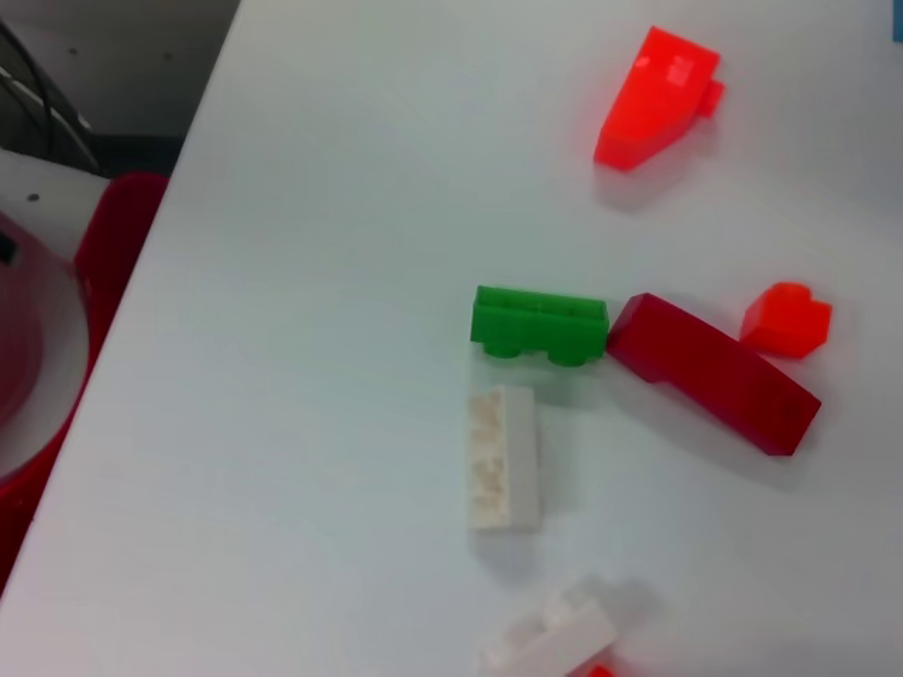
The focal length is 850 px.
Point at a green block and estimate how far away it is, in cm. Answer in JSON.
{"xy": [515, 323], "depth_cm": 19.4}
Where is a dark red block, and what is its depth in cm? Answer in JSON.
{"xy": [656, 339], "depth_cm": 19.6}
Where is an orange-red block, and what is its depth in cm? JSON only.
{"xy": [785, 323], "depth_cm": 19.3}
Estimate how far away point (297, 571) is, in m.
0.193
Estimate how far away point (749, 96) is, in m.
0.223
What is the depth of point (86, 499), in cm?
19.8
